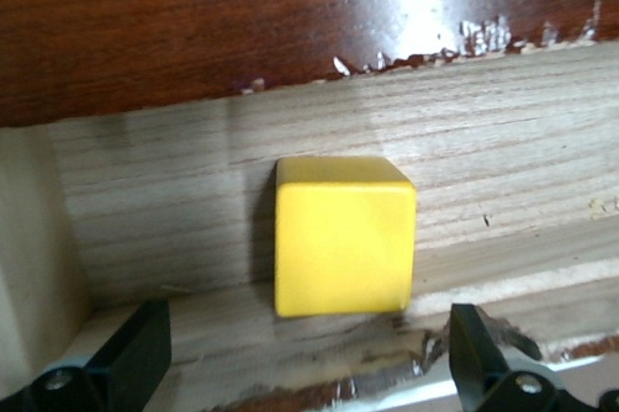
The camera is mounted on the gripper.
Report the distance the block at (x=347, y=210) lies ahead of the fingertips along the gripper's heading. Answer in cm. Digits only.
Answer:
0.7
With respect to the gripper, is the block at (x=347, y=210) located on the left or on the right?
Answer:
right
